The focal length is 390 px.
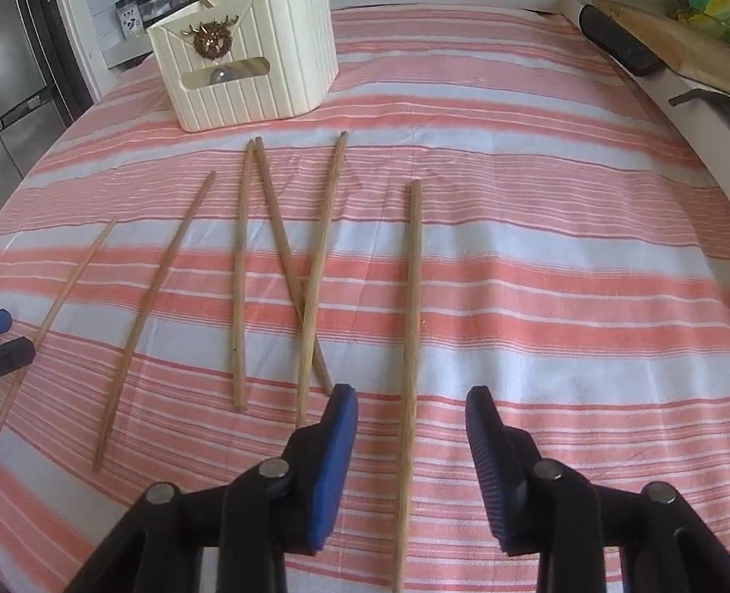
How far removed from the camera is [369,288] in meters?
0.206

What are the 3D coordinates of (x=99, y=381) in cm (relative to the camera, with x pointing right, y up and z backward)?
(-16.2, -5.1, -19.0)

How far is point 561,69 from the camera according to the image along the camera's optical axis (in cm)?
35.4

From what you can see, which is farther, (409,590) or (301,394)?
(301,394)

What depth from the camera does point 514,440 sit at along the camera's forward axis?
0.085 meters

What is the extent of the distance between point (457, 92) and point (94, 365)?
0.366 m

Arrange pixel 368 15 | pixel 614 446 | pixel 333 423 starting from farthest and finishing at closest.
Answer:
pixel 368 15
pixel 614 446
pixel 333 423

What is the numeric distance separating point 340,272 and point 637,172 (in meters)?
0.240

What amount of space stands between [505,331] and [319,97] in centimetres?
27.9

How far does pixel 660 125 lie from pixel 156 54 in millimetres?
502

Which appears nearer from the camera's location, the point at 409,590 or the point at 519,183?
the point at 409,590

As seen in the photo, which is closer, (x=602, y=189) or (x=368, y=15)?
(x=602, y=189)

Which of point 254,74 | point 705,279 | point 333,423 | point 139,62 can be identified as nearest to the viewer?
point 333,423

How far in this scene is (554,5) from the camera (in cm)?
49.8

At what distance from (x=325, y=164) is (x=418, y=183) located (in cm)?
7.4

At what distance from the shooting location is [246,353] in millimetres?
191

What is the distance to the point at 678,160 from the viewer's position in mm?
242

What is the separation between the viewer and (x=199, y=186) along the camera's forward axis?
282 millimetres

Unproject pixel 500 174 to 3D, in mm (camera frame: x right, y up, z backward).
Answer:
(92, 85, -247)

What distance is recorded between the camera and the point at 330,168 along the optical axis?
10.70 inches

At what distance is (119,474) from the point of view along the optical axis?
0.156 meters

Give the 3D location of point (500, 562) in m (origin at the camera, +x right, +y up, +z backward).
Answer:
(0.049, -0.104, -0.118)

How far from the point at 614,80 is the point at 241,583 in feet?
1.730
